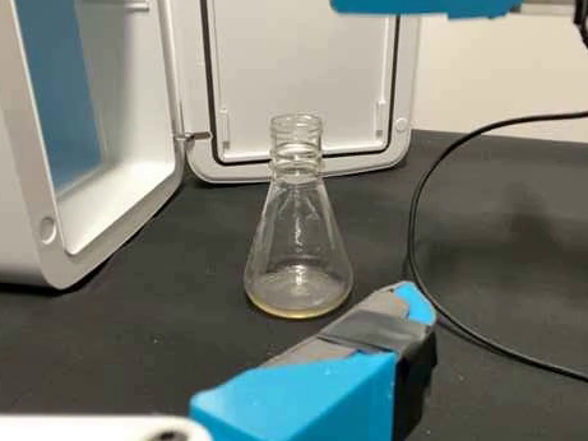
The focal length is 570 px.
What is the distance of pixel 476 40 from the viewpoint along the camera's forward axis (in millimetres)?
771

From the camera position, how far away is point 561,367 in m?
0.341

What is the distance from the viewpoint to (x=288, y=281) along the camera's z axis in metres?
0.388

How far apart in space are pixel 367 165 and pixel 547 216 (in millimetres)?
213

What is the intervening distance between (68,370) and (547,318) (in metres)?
0.319

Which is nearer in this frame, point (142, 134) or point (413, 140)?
point (142, 134)

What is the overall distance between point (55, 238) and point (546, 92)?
2.124 ft

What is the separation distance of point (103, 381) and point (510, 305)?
281mm

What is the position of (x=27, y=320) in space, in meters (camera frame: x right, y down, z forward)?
(-0.180, 0.068, 0.399)

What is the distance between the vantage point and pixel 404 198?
1.996 feet

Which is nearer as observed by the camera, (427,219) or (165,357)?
(165,357)

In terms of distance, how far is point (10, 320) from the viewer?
1.310 feet

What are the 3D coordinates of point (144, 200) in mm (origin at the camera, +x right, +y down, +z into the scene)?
(-140, -18, 547)

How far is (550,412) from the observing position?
309mm

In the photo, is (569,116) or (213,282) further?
(569,116)

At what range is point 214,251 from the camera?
0.494 meters

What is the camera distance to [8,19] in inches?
13.76

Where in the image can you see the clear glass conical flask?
(299, 236)
